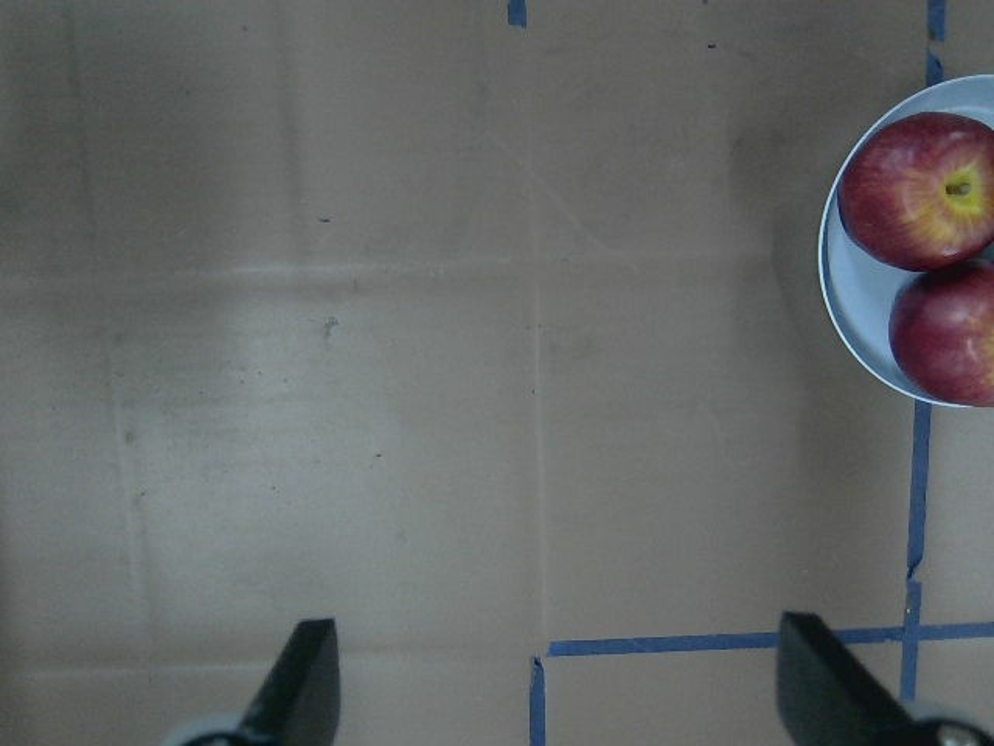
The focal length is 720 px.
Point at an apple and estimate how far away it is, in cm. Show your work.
Location: (917, 190)
Edges: (915, 115), (915, 269)
Size in pixels = 269 − 115 = 154 px
True size ≈ 7.6 cm
Depth = focal length × true size ÷ size in pixels = 720 × 7.6 ÷ 154 = 35.5 cm
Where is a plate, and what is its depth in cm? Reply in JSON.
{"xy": [861, 286], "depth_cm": 41.1}
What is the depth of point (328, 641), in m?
0.137
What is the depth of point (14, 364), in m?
0.419
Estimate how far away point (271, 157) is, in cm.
40.6
